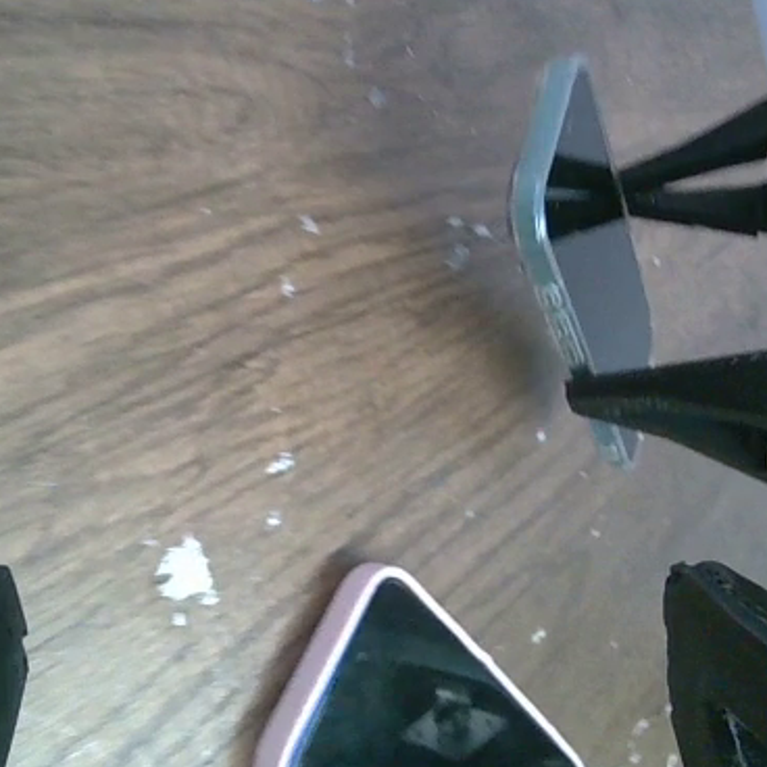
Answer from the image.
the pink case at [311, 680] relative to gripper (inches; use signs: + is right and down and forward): (-0.3, 4.4, 3.5)
